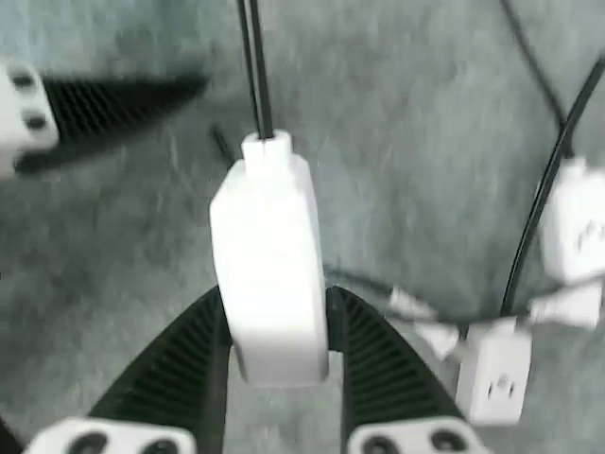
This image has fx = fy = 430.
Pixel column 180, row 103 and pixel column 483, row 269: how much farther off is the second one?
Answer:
Approx. 83mm
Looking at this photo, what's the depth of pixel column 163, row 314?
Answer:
Approx. 227mm
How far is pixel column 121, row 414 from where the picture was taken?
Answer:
Approx. 77mm
